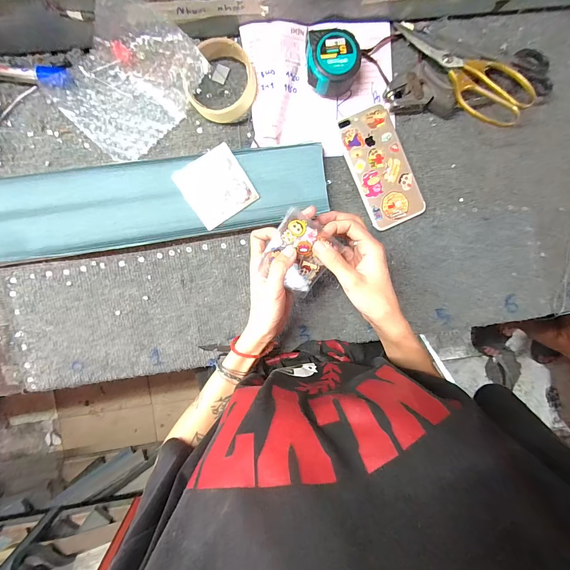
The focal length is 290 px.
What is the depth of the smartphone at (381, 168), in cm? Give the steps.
Edge pixels: (357, 113), (401, 223)
Real size across the view ≈ 15.9 cm
Size in the image = √((401 − 357)² + (223 − 113)²) = 118 px
Depth = focal length × real size / size in the image = 290 × 15.9 / 118 = 39.1 cm
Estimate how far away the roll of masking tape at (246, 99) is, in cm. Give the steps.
Edge pixels: (222, 37), (222, 124)
Real size across the view ≈ 10.7 cm
Size in the image = 124 − 37 = 87 px
Depth = focal length × real size / size in the image = 290 × 10.7 / 87 = 35.7 cm
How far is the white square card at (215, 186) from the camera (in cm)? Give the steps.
Edge pixels: (195, 159), (232, 216)
Real size across the view ≈ 8.4 cm
Size in the image = √((232 − 195)² + (216 − 159)²) = 68 px
Depth = focal length × real size / size in the image = 290 × 8.4 / 68 = 35.8 cm
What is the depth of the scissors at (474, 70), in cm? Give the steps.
Edge pixels: (396, 32), (536, 93)
Real size across the view ≈ 19.6 cm
Size in the image = √((536 − 396)² + (93 − 32)²) = 153 px
Depth = focal length × real size / size in the image = 290 × 19.6 / 153 = 37.2 cm
